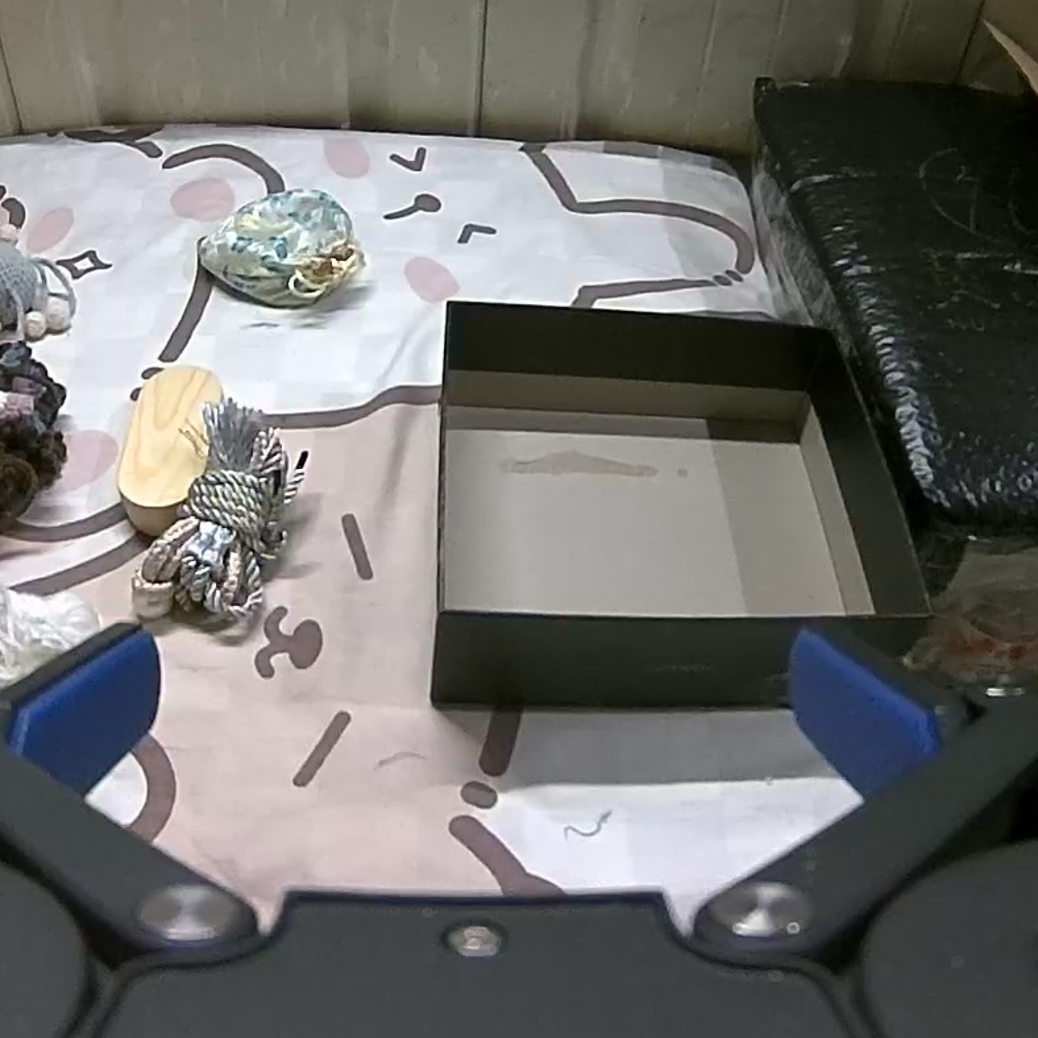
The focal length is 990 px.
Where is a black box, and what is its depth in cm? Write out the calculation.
Pixel: (663, 494)
Edges: (440, 502), (905, 520)
Apparent size = √((905 − 440)² + (520 − 502)²) = 465 px
Physical size ≈ 21.6 cm
Depth = focal length × physical size / apparent size = 990 × 21.6 / 465 = 46.0 cm
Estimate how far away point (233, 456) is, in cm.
42.4
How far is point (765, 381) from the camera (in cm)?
50.5
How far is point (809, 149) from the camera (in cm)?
57.1
